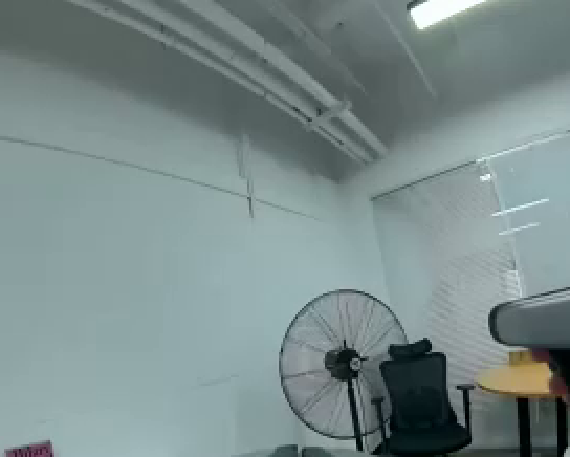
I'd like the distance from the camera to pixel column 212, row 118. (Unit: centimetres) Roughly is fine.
That's 208 cm.
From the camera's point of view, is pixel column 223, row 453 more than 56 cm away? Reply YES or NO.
YES
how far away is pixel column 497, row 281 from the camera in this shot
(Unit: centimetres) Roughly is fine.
Roughly 213 cm from the viewpoint.
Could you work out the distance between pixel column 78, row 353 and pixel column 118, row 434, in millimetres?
About 352 mm apart.
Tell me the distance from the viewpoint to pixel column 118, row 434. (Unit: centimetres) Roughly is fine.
Roughly 96 cm.
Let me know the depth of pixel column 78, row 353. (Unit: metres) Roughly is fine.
Estimated at 0.99 m.
